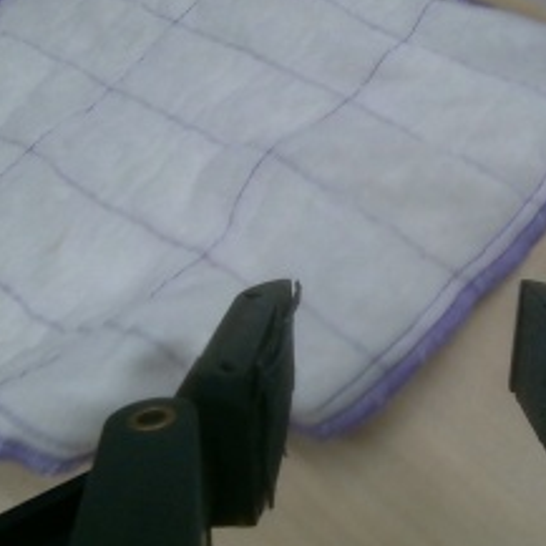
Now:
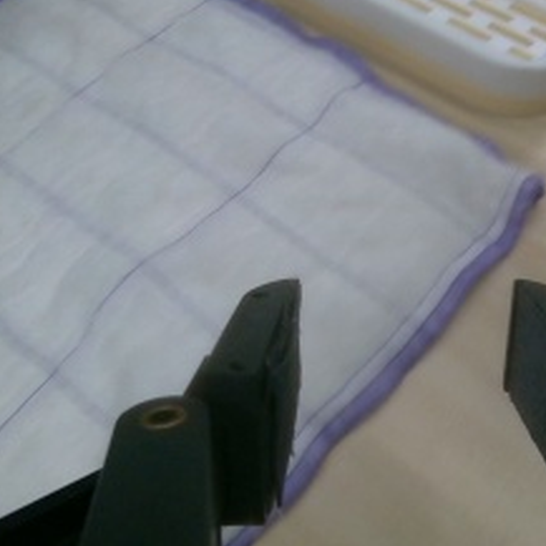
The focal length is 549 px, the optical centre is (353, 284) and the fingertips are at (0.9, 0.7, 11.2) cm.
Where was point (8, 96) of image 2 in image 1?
[110, 30]
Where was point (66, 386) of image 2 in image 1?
[217, 265]
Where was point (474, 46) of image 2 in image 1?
out of view
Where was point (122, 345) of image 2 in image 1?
[265, 230]
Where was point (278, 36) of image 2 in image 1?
out of view
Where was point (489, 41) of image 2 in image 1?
out of view
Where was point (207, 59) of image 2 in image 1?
out of view
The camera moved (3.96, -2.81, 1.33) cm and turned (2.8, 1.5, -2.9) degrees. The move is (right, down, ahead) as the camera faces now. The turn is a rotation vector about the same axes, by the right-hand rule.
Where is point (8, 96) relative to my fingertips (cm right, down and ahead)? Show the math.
Same point in image 1: (110, 30)
Lens distortion: small
Without the rotation = (110, 30) rotated by (-2.8, -1.5, 2.9) degrees = (111, 47)
Disparity in x = 111 - 8 = 103 px
Pixels from centre = 111 - 353 = -242 px
Depth = (focal length * move right - pixels from centre * move ahead) / disparity = (549 * 3.96 - (-242) * 1.33) / 103 = (2174.04 - (-321.86)) / 103 = 2495.9 / 103 = 24.2 cm
Right of the camera ~ -15.4 cm
Down from the camera ~ -8.4 cm
Offset = (right, down, depth) - fingertips = (-15.4, -8.4, 24.2) - (0.9, 0.7, 11.2) = (-16.3, -9.1, 13.0) cm
Between the fingers? no
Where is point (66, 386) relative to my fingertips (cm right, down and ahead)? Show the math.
Same point in image 1: (217, 265)
Lens distortion: small
Without the rotation = (217, 265) rotated by (-2.8, -1.5, 2.9) degrees = (202, 285)
Disparity in x = 202 - 66 = 136 px
Pixels from centre = 202 - 353 = -151 px
Depth = (focal length * move right - pixels from centre * move ahead) / disparity = (549 * 3.96 - (-151) * 1.33) / 136 = (2174.04 - (-200.83)) / 136 = 2374.87 / 136 = 17.5 cm
Right of the camera = (x - centre x) * depth / focal length = (66 - 353) * 17.5 / 549 = -9.1 cm
Down from the camera = (y - centre y) * depth / focal length = (386 - 284) * 17.5 / 549 = 3.3 cm
Offset = (right, down, depth) - fingertips = (-9.1, 3.3, 17.5) - (0.9, 0.7, 11.2) = (-10.0, 2.6, 6.3) cm
Between the fingers? no
